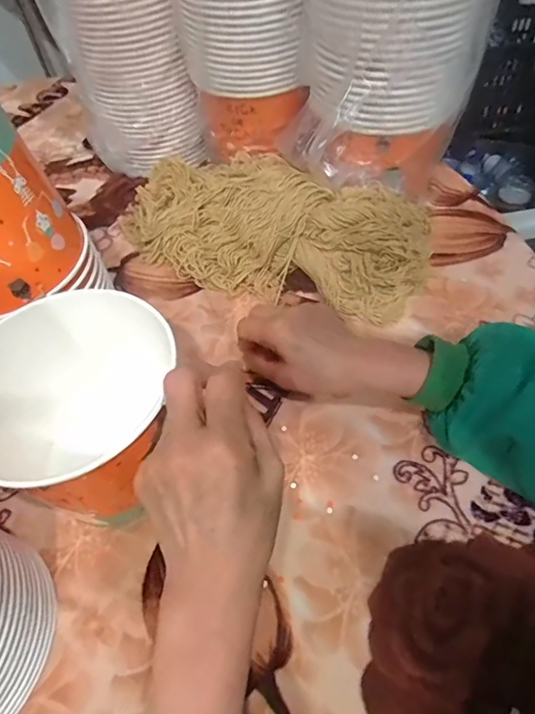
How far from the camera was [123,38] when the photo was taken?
1.810ft

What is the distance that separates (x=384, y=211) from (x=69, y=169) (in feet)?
1.71

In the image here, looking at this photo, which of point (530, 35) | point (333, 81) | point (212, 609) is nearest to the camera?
point (212, 609)

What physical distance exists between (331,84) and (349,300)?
0.22 m

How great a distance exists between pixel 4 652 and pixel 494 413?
0.40m

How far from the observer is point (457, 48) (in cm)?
43.8

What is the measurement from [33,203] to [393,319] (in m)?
0.36

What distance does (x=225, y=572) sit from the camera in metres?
0.25

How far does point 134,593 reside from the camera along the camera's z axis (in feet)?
1.21

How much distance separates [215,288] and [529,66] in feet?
4.59

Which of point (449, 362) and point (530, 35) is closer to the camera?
point (449, 362)

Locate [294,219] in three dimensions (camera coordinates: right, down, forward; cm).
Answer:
(2.9, -14.7, 50.5)

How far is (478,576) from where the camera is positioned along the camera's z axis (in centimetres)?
35.6

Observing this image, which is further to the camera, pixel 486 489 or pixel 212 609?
pixel 486 489

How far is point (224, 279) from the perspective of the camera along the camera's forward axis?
1.784 feet

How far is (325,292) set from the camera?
51.6 cm

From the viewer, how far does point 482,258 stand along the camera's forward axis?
1.835 ft

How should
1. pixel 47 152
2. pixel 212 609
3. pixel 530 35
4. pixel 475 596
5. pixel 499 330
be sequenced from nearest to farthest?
pixel 212 609, pixel 475 596, pixel 499 330, pixel 47 152, pixel 530 35

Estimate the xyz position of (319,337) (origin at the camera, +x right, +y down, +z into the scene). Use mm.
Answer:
(46, -17, 410)

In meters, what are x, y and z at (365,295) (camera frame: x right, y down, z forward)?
(0.103, -0.065, 0.495)

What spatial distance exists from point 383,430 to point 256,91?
0.42 m

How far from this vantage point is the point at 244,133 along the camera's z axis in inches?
24.05

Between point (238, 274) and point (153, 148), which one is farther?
point (153, 148)
